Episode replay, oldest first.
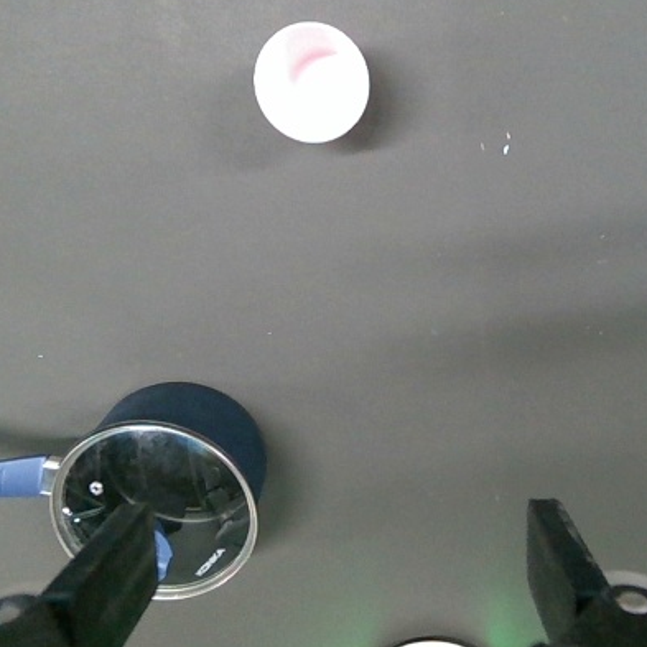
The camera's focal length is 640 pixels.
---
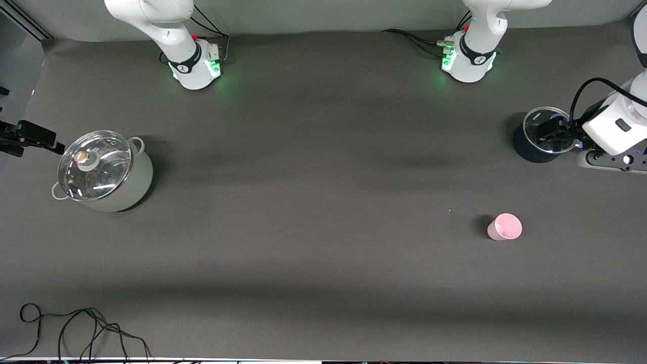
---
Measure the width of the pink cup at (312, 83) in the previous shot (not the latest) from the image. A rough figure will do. Somewhere near 0.08 m.
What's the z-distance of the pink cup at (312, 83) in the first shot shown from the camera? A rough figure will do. It's 0.47 m away.
